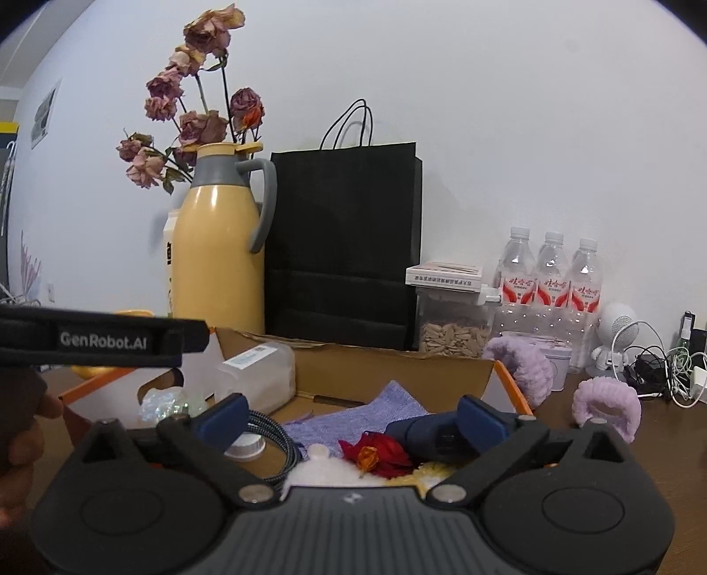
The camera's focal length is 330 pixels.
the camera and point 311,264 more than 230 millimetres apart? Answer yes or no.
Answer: yes
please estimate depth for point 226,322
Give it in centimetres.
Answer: 41.2
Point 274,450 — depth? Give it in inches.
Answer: 10.2
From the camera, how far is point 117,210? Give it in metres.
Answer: 0.779
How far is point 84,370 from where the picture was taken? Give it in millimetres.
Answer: 304
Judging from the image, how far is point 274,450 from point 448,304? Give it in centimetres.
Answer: 28.8
